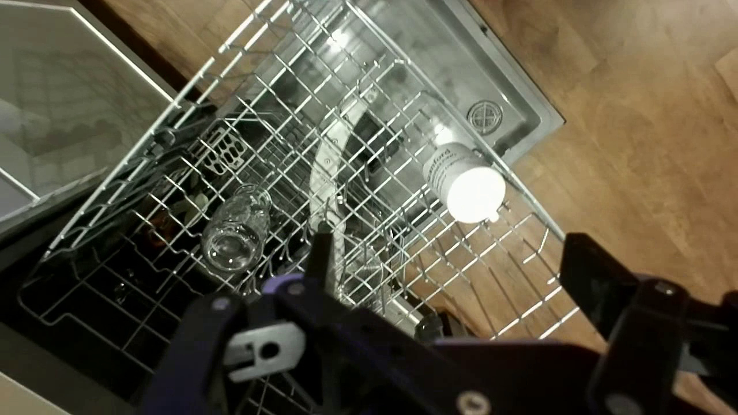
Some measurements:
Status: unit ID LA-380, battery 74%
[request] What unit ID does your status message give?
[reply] LA-380
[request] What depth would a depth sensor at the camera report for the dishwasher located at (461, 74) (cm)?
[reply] 100.2
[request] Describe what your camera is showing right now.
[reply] An open dishwasher with its wire rack pulled out, holding a clear glass and a white cup with printing on it, above a wood-look floor, with dark gripper parts in the foreground.
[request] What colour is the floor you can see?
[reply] Brown
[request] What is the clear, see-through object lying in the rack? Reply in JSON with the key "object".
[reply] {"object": "glass"}
